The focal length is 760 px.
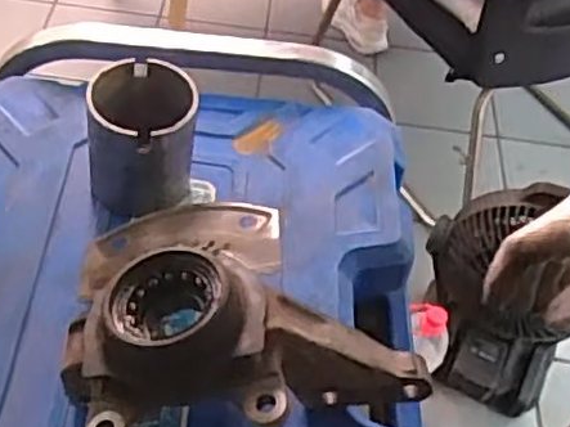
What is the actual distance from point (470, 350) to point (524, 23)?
0.656 m

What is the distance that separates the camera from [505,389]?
148.1cm

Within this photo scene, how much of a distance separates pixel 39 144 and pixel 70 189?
58 mm

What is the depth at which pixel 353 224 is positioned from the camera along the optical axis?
26.04 inches

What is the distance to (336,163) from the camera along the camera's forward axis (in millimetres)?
705

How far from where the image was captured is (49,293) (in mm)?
586

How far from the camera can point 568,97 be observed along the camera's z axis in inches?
81.13

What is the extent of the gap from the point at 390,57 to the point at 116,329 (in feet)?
6.198

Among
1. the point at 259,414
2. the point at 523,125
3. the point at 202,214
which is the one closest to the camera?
the point at 259,414

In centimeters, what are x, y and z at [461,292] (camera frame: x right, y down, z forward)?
(31.9, 14.4, 145.8)

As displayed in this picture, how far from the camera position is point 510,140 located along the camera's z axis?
203.9 cm

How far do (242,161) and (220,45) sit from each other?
0.429 feet

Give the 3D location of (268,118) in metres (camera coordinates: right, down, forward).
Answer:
(-0.017, -0.090, 0.728)

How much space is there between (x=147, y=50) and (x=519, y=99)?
1481 mm

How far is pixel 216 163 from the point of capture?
27.14 inches

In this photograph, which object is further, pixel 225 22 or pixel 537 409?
pixel 225 22

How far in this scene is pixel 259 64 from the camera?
754 millimetres

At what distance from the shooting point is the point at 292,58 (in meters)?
0.748

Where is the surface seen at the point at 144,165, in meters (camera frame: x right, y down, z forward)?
(-0.110, -0.038, 0.587)

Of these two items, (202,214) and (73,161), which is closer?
(202,214)

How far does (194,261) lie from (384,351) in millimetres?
140

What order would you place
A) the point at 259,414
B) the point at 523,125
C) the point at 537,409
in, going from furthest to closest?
the point at 523,125 → the point at 537,409 → the point at 259,414

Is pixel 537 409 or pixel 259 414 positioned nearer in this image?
pixel 259 414
